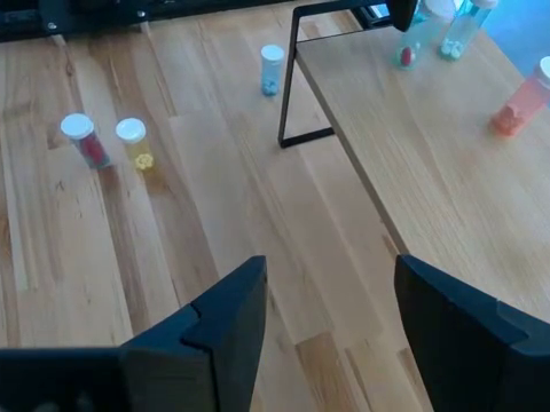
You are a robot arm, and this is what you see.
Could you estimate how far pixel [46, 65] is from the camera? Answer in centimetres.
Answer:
47.7 cm
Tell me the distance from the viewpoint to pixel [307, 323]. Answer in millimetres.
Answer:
359 mm
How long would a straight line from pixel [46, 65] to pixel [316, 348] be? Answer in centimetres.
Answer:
46.4 cm
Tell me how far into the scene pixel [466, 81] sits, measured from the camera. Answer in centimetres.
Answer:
32.3 cm
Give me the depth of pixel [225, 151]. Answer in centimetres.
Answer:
44.2 cm
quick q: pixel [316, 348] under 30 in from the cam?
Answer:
Yes
